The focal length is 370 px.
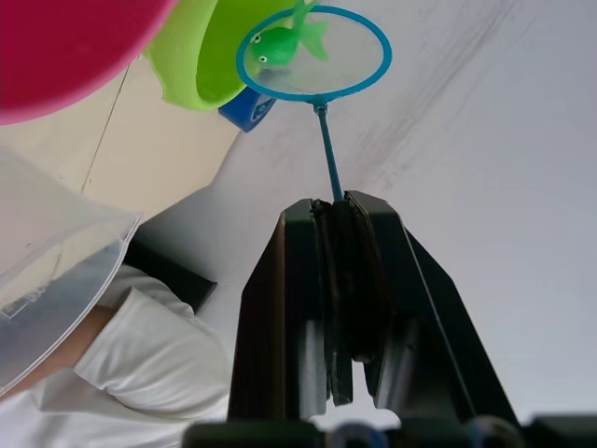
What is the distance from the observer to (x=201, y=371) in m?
0.709

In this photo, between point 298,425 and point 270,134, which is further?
point 270,134

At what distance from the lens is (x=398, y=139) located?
27.41 inches

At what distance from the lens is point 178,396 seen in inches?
27.13

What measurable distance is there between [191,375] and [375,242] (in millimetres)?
731

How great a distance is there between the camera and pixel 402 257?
0.066m

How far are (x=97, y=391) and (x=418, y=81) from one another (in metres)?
0.806

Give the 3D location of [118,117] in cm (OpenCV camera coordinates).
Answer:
(-16.8, -9.7, 33.7)

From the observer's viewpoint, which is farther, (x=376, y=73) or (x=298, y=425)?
(x=376, y=73)

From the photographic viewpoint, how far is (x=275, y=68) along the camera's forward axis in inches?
6.99

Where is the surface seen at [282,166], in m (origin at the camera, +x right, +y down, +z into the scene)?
(-0.036, -0.115, 0.774)

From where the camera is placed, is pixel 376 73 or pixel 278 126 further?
pixel 278 126

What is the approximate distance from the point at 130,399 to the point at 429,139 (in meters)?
0.737

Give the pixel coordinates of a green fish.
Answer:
(284, 43)

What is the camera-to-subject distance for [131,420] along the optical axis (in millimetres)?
660

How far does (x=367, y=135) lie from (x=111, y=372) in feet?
2.111

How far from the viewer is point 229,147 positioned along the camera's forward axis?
0.750 metres

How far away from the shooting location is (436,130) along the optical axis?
67.2 cm
